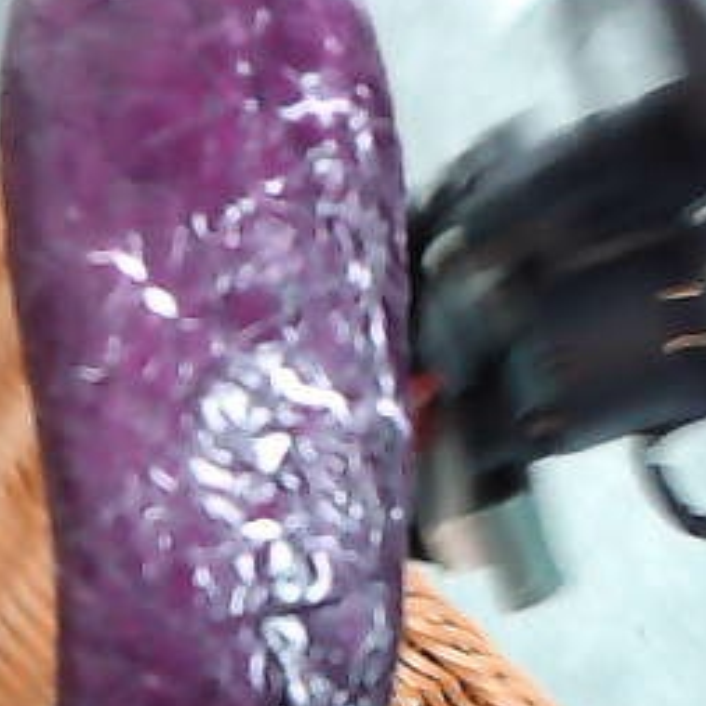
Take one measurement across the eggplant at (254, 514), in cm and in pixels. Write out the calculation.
Real size ≈ 2.8 cm
Opposite edges: (53, 529), (409, 503)
Apparent size = √((409 − 53)² + (529 − 503)²) = 357 px
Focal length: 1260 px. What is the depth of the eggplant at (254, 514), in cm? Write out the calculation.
Depth = focal length × real size / apparent size = 1260 × 2.8 / 357 = 9.9 cm
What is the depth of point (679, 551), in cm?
52.6
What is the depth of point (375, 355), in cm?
9.7
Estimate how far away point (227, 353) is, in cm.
9.2
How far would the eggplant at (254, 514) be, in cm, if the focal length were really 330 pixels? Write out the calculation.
Depth = focal length × real size / apparent size = 330 × 2.8 / 357 = 2.6 cm
